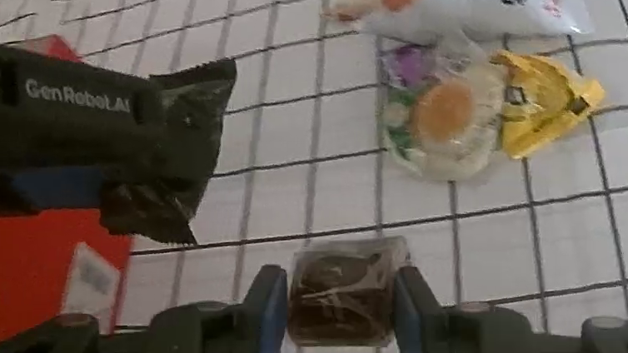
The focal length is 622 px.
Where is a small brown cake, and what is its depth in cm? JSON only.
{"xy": [345, 297], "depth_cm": 12.6}
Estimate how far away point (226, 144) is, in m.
0.363
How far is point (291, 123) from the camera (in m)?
0.357
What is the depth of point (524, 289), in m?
0.257
